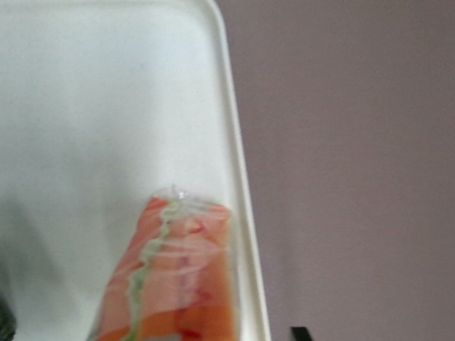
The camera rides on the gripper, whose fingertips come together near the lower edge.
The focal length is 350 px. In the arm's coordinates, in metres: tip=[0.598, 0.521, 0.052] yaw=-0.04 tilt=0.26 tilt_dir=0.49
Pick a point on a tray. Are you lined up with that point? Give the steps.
Tray: pixel (77, 104)
Going straight down, the gripper lands at: (204, 335)
Offset right in the picture ≈ -0.061 m
Offset up in the picture ≈ 0.118 m
Picture right, in the arm's axes = (cos(yaw), sin(yaw)) = (cos(-0.04), sin(-0.04)) = (0.999, -0.040)
Picture up, in the arm's axes = (-sin(yaw), cos(yaw)) = (0.040, 0.999)
Move = offset right * picture right + offset up * picture up = -0.061 * (0.999, -0.040) + 0.118 * (0.040, 0.999) = (-0.056, 0.120) m
Goal = tip + move = (0.598, 0.521) + (-0.056, 0.120) = (0.542, 0.641) m
Distance to move = sqrt((-0.056)^2 + 0.120^2) = 0.132 m
Lined up (within 0.02 m)? 0.132 >= 0.02, so no
